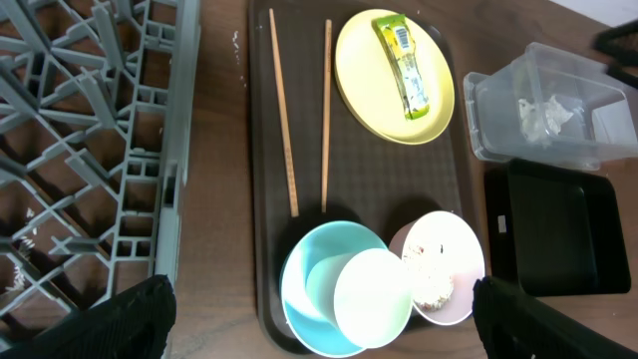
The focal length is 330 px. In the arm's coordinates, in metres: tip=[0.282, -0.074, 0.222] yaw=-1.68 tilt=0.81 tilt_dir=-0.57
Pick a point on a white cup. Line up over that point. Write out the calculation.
White cup: pixel (372, 297)
Spot straight below the gripper: (212, 272)
Error right in the picture ≈ 0.113 m
Error up in the picture ≈ -0.017 m
Picture right, in the arm's axes = (cos(yaw), sin(yaw)) = (cos(-1.68), sin(-1.68)) = (-0.109, -0.994)
Picture up, in the arm's axes = (-sin(yaw), cos(yaw)) = (0.994, -0.109)
Move = error right × picture right + error up × picture up = 0.113 × (-0.109, -0.994) + (-0.017) × (0.994, -0.109) = (-0.029, -0.110) m
Goal = tip + move = (0.282, -0.074) + (-0.029, -0.110) = (0.253, -0.184) m
Distance to move = √((-0.029)² + (-0.110)²) = 0.114 m
Already lined up (within 0.02 m)? 0.114 ≥ 0.02, so no
